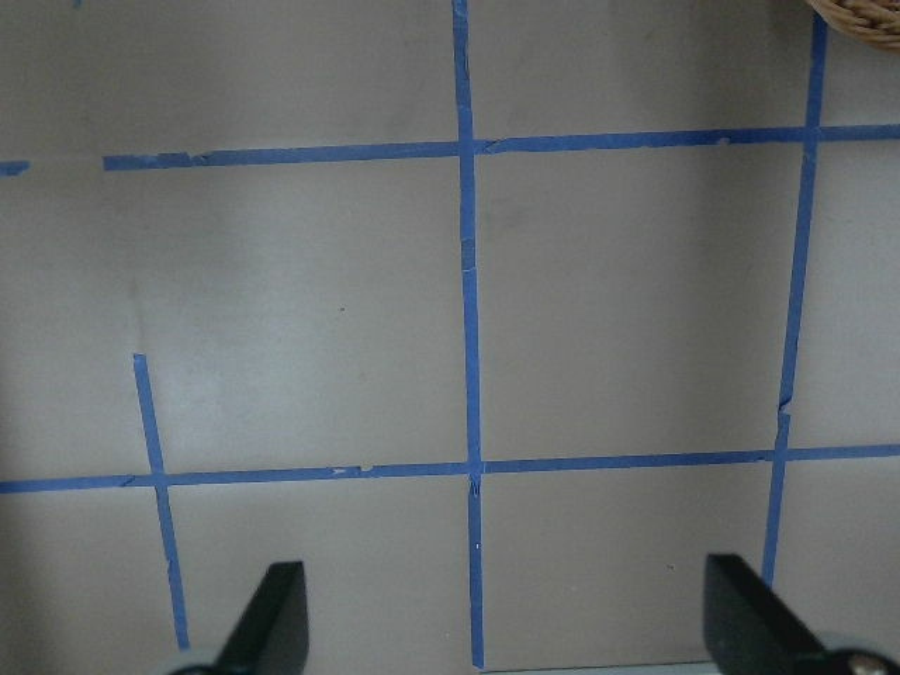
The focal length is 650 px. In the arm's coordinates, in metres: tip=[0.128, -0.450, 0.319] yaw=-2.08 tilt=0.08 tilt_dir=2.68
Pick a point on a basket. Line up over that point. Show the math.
Basket: pixel (869, 21)
Going straight down, the gripper lands at: (468, 332)
Offset right in the image: about 0.223 m
Offset up in the image: about 0.184 m
Image right, in the arm's axes = (cos(yaw), sin(yaw)) = (cos(-2.08), sin(-2.08)) = (-0.487, -0.873)
Image up, in the arm's axes = (-sin(yaw), cos(yaw)) = (0.873, -0.487)
Move = offset right * image right + offset up * image up = 0.223 * (-0.487, -0.873) + 0.184 * (0.873, -0.487) = (0.052, -0.284) m
New position = tip + move = (0.128, -0.450) + (0.052, -0.284) = (0.180, -0.734) m
Length of the move = sqrt(0.052^2 + (-0.284)^2) = 0.289 m
Lined up already (within 0.02 m)? 0.289 >= 0.02, so no
